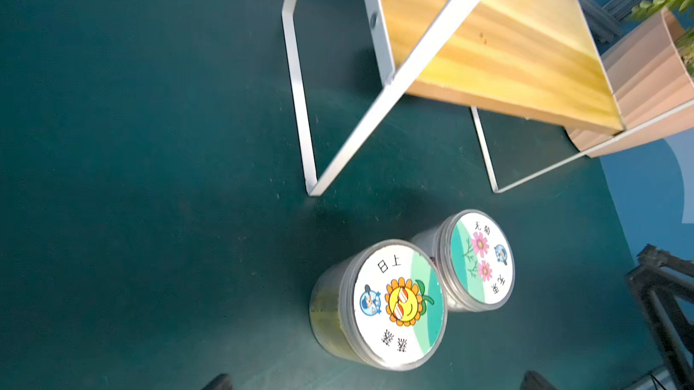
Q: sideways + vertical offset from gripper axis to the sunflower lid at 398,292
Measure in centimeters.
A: 1.4 cm right, 4.7 cm down
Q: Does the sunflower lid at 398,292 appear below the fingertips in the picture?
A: no
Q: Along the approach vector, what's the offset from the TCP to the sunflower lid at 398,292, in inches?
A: 3.4 in
